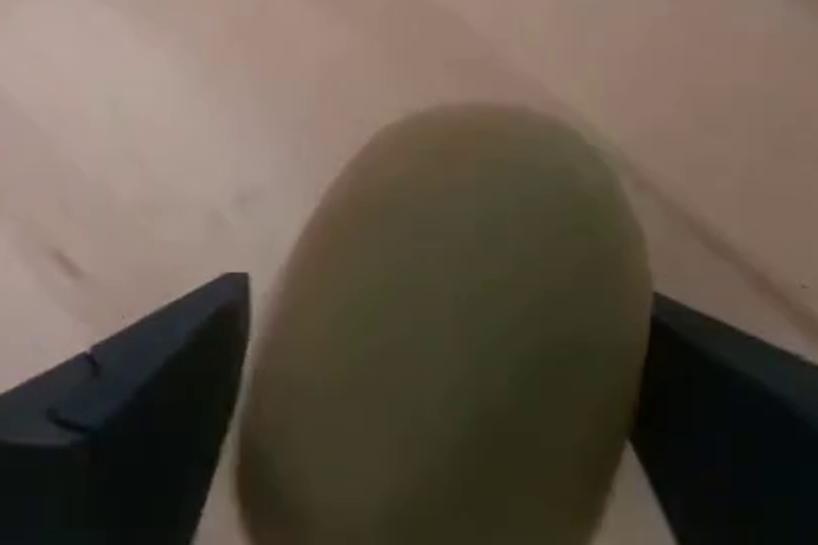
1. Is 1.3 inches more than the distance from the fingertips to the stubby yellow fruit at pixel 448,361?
Yes
